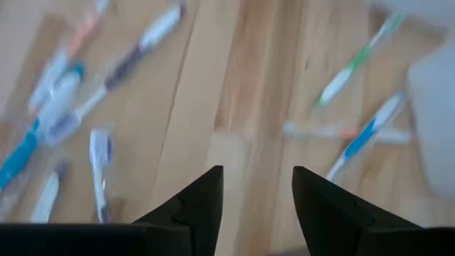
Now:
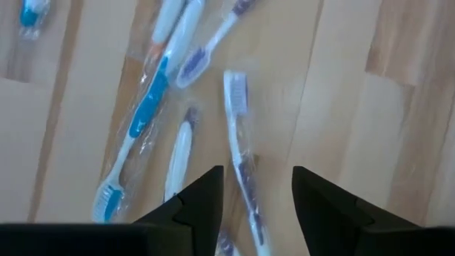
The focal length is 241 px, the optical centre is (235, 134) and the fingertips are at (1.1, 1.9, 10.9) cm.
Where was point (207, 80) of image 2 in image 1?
[77, 138]
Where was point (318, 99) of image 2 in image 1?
[175, 152]
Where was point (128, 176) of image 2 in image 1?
out of view
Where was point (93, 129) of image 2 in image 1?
out of view
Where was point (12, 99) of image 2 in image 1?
out of view
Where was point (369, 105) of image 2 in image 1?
[217, 156]
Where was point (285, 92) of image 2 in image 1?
[146, 148]
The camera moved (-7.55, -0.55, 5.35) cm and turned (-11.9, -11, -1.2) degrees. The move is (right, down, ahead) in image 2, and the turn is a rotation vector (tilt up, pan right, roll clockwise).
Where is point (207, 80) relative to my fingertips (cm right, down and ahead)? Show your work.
Match in image 1: (77, 138)
Lens distortion: small
With the camera's turn undone = (77, 138) rotated by (11.9, 11, 1.2) degrees = (135, 87)
Parallax in x = 135 − 207 = -72 px
Pixels from centre = 135 − 235 = -100 px
Depth = (focal length × move right − pixels from centre × move ahead) / parallax = (241 × (-7.55) − (-100) × 5.35) / (-72) = (-1819.55 − (-535)) / (-72) = -1284.55 / (-72) = 17.8 cm
Right of the camera = (x − centre x) × depth / focal length = (207 − 235) × 17.8 / 241 = -2.1 cm
Down from the camera = (y − centre y) × depth / focal length = (80 − 134) × 17.8 / 241 = -4.0 cm
From the fingertips = (right, down, depth) − fingertips = (-2.1, -4.0, 17.8) − (1.1, 1.9, 10.9) = (-3.2, -5.9, 6.9) cm
Is that point where the fingertips would close? no
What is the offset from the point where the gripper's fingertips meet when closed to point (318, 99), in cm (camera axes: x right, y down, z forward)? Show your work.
Match in image 1: (175, 152)
Lens distortion: small
With the camera's turn undone = (175, 152) rotated by (11.9, 11, 1.2) degrees = (223, 101)
Parallax in x = 223 − 318 = -95 px
Pixels from centre = 223 − 235 = -12 px
Depth = (focal length × move right − pixels from centre × move ahead) / parallax = (241 × (-7.55) − (-12) × 5.35) / (-95) = (-1819.55 − (-64.2)) / (-95) = -1755.35 / (-95) = 18.5 cm
Right of the camera = (x − centre x) × depth / focal length = (318 − 235) × 18.5 / 241 = 6.4 cm
Down from the camera = (y − centre y) × depth / focal length = (99 − 134) × 18.5 / 241 = -2.7 cm
From the fingertips = (right, down, depth) − fingertips = (6.4, -2.7, 18.5) − (1.1, 1.9, 10.9) = (5.3, -4.6, 7.6) cm
Is that point where the fingertips would close? no
